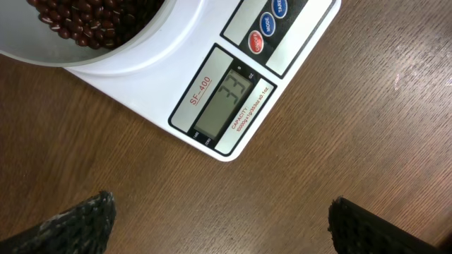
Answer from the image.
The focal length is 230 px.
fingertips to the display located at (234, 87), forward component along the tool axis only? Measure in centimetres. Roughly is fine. 9
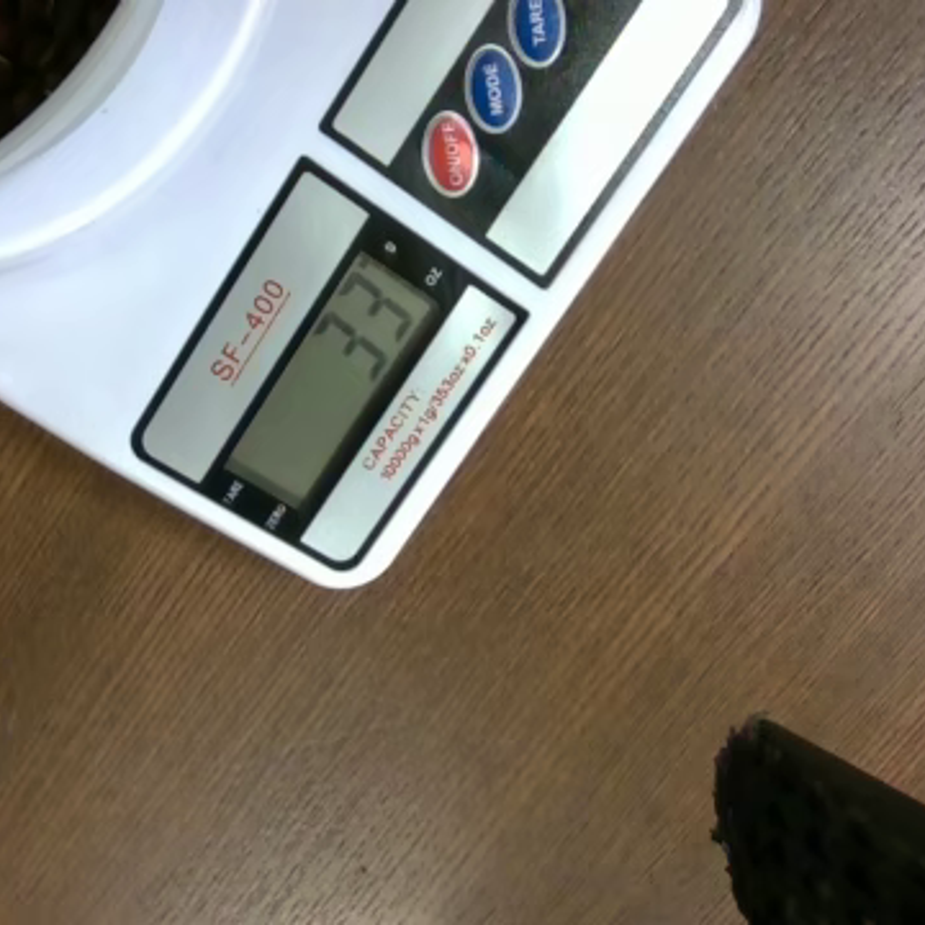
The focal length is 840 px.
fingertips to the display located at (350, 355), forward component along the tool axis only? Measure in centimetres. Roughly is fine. 9
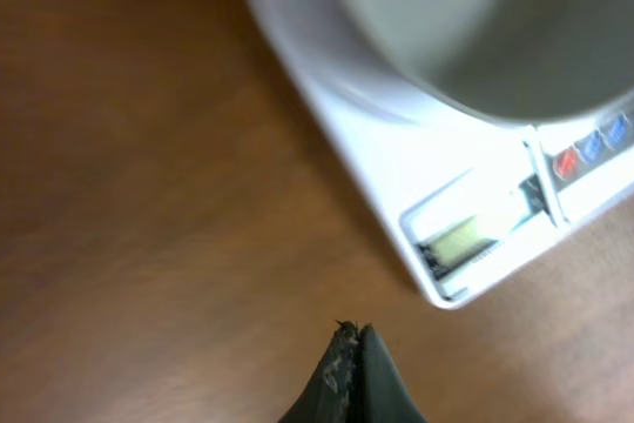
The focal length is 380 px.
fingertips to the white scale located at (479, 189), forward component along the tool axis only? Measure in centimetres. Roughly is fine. 9
